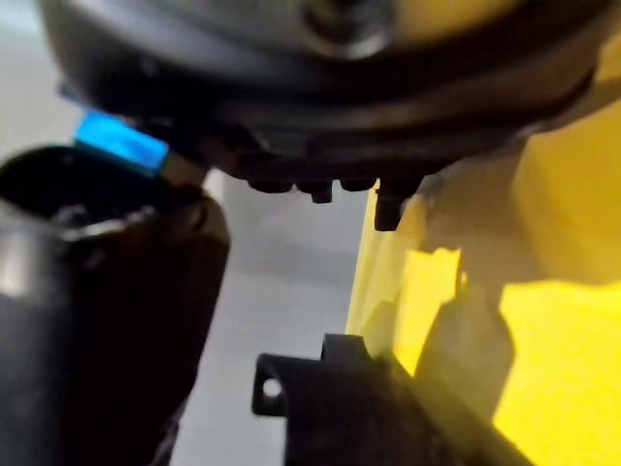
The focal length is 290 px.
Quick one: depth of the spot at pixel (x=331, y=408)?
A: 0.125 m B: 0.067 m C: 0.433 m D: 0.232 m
B

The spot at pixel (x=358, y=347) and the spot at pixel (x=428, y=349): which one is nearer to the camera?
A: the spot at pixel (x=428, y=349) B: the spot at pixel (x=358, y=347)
A

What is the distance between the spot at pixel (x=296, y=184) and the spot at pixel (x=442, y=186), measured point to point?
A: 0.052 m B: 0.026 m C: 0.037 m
A

